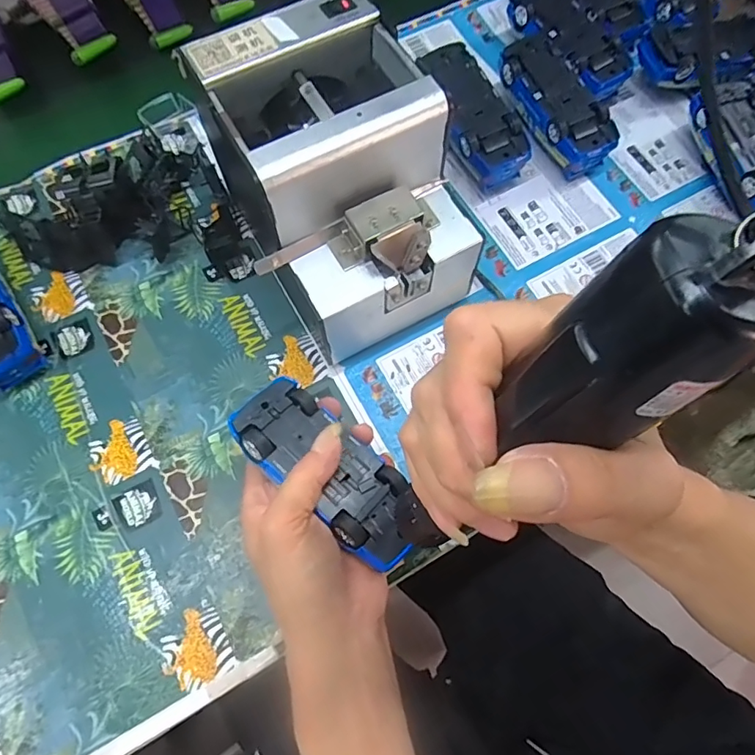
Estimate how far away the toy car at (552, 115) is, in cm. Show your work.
Edge pixels: (508, 45), (602, 163)
Physical size ≈ 13.2 cm
Size in the image = √((602 − 508)² + (163 − 45)²) = 151 px
Focal length ≈ 520 px
Depth = focal length × physical size ÷ size in the image = 520 × 13.2 ÷ 151 = 45.5 cm
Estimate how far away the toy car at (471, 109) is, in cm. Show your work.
Edge pixels: (428, 52), (516, 177)
Physical size ≈ 13.2 cm
Size in the image = √((516 − 428)² + (177 − 52)²) = 153 px
Depth = focal length × physical size ÷ size in the image = 520 × 13.2 ÷ 153 = 44.9 cm
